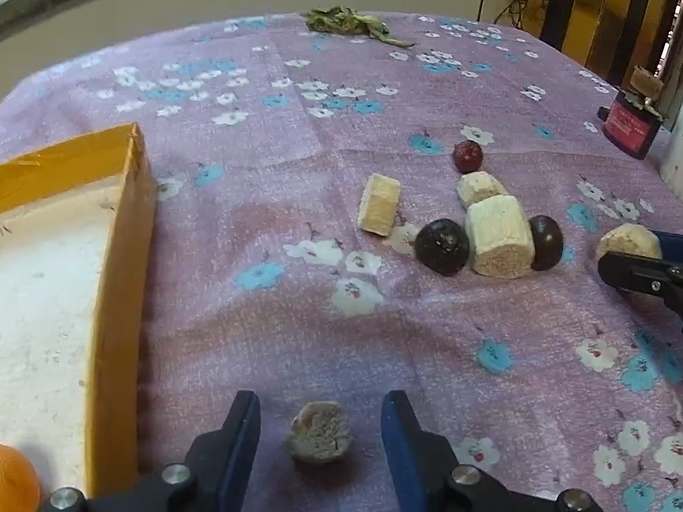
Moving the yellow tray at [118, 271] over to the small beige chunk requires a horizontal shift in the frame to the right.
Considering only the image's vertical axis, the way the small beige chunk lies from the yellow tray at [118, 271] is down.
